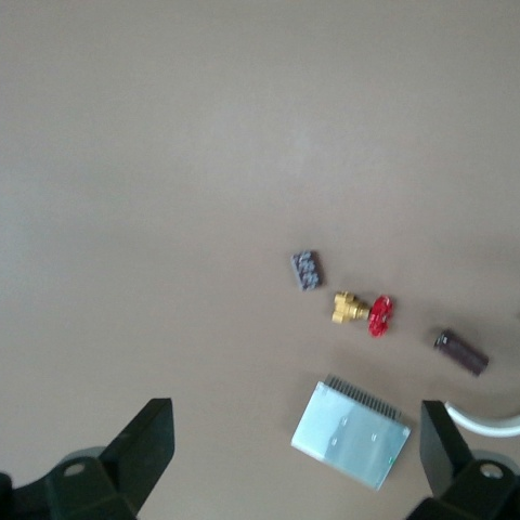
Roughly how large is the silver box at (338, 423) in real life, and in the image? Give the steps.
Actual span ≈ 12.8 cm
Edge pixels: (306, 407), (397, 454)
Span in pixels = √((397 − 306)² + (454 − 407)²) = 102 px
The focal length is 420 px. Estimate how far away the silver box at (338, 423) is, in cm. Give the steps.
Depth = focal length × actual span ÷ span in pixels = 420 × 12.8 ÷ 102 = 52.7 cm
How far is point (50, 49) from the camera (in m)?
0.603
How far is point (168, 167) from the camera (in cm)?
58.7
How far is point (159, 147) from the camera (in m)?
0.585
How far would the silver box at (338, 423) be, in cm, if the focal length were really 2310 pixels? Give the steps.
Depth = focal length × actual span ÷ span in pixels = 2310 × 12.8 ÷ 102 = 289.9 cm
